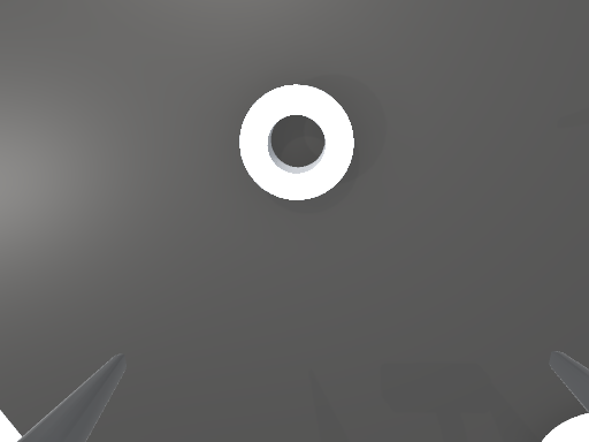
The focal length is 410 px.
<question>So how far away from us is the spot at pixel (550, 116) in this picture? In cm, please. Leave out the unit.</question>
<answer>22.9</answer>
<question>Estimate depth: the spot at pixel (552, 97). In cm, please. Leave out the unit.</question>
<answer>22.5</answer>
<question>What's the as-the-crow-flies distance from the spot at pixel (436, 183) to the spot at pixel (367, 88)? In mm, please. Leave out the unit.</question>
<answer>70</answer>
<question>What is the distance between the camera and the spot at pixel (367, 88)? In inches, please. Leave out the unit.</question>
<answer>9.0</answer>
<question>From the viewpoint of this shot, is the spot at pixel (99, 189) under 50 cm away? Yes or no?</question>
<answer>Yes</answer>
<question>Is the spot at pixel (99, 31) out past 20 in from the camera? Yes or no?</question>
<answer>No</answer>
